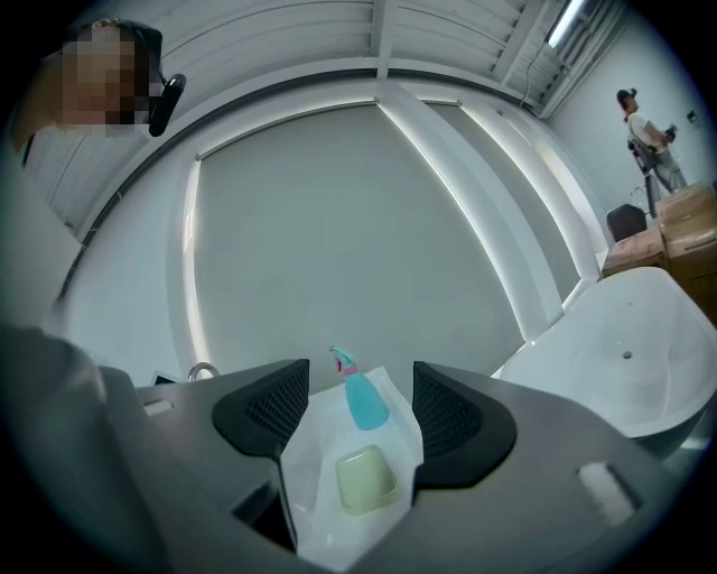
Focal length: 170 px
At what distance from the camera does point (365, 207) appear? Use a full sentence.
Point (365, 207) sits 81 cm from the camera.
Depth to point (495, 286), please. Use a full sentence.
The camera depth at point (495, 286) is 76 cm.
In three-dimensional space, how far apart are point (469, 283) and point (304, 233)? Use a full sentence.
The Euclidean distance from point (469, 283) to point (304, 233) measures 84 cm.
So how far away from us is point (337, 381) in this picture? Use a full sentence.
The distance from the camera to point (337, 381) is 62 cm.
Which of point (469, 283) and point (319, 394) is at the greater distance from the camera? Use a full sentence.
Comparing point (319, 394) and point (469, 283), the more distant object is point (469, 283).
Length of the straight line joining point (319, 394) and point (495, 286)? Use a full sentence.
The real-world distance between point (319, 394) and point (495, 286) is approximately 95 cm.
Report the point-to-point distance between point (503, 345) and point (337, 381). Use a full sentence.
A straight line from point (503, 345) to point (337, 381) would be 83 cm long.
